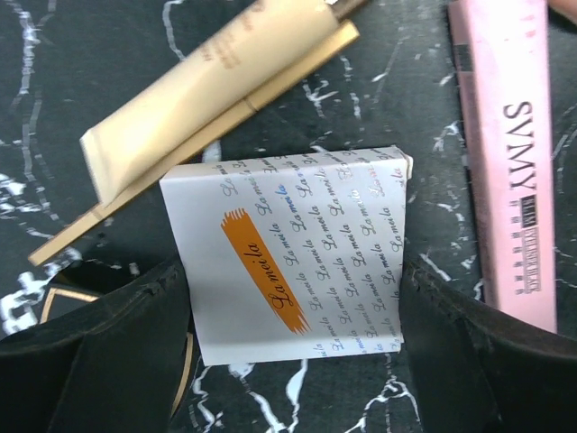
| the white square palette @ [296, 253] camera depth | 0.13 m |
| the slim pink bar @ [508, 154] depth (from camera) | 0.12 m |
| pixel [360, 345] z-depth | 0.14 m |
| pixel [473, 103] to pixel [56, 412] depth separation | 0.05 m |
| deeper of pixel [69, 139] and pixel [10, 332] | pixel [10, 332] |
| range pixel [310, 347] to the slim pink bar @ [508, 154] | 0.09 m |
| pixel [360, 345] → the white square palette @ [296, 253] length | 0.05 m |
